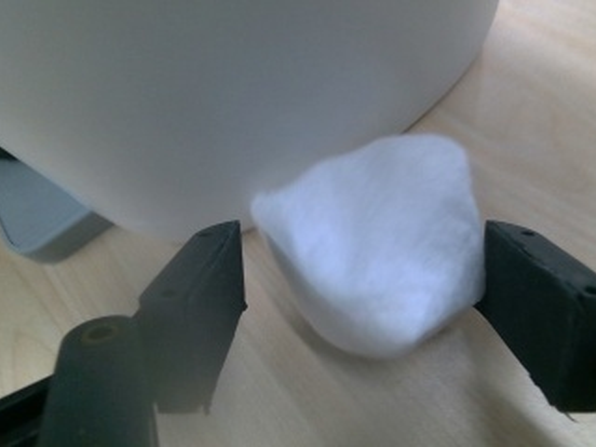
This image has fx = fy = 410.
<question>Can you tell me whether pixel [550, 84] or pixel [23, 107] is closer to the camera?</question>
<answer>Pixel [23, 107]</answer>
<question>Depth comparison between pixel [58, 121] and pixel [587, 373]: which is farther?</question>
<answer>Pixel [58, 121]</answer>
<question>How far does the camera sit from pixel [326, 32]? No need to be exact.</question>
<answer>Roughly 96 mm</answer>
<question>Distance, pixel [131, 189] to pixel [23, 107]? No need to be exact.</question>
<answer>Roughly 32 mm</answer>
